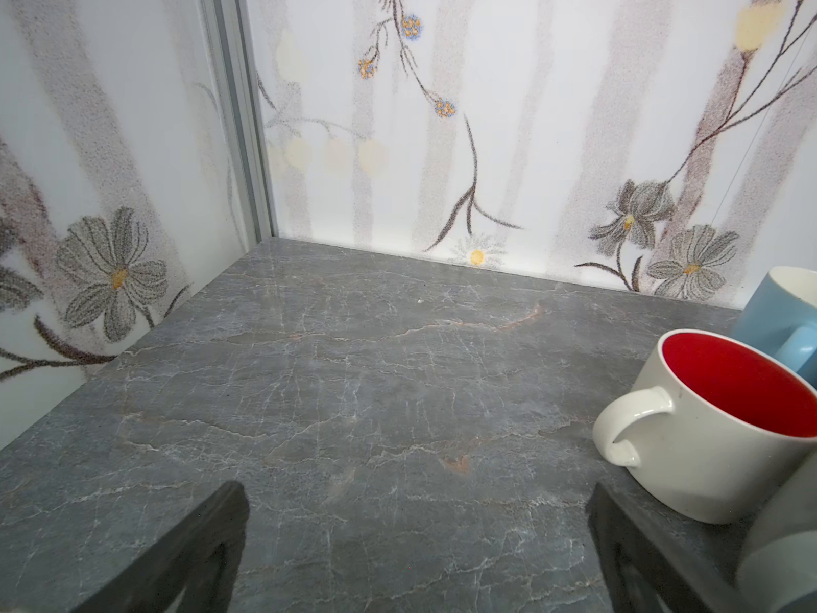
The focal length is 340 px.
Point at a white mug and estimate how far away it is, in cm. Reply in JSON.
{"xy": [714, 426], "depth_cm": 17.9}
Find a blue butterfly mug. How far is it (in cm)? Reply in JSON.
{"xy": [816, 320], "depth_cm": 22.8}
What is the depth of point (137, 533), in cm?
18.3
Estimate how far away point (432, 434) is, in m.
0.247
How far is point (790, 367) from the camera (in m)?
0.221
